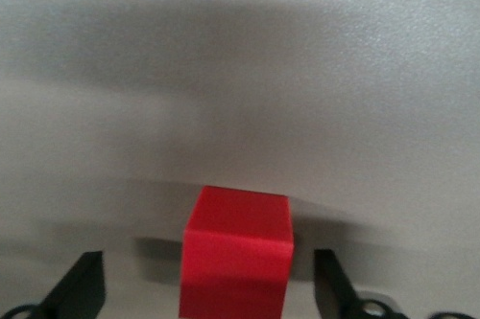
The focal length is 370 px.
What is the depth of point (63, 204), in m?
0.154
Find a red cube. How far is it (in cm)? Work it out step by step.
Position in the image: (238, 234)
Opposite edges: (183, 249), (290, 265)
Apparent size = √((290 - 183)² + (265 - 249)²) = 108 px
Real size ≈ 3.4 cm
Depth = focal length × real size / apparent size = 370 × 3.4 / 108 = 11.6 cm
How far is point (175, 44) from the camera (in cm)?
13.2
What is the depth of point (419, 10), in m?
0.121
